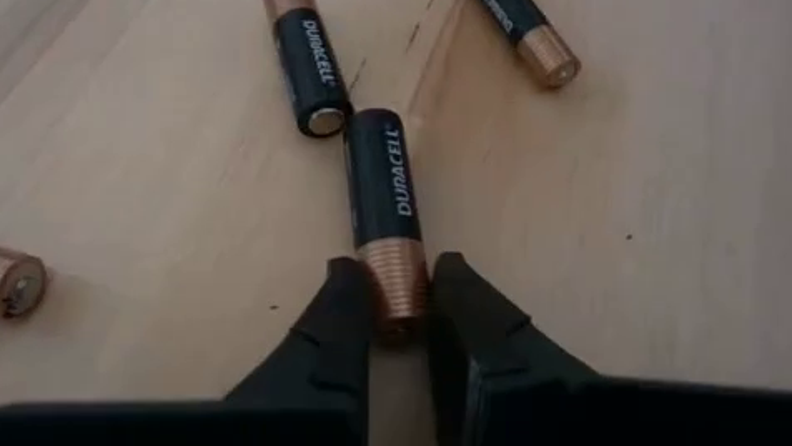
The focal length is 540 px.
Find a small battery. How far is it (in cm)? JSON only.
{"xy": [524, 24], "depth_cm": 12.7}
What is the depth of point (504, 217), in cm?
11.1
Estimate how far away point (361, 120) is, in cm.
11.5
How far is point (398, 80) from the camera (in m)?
0.13
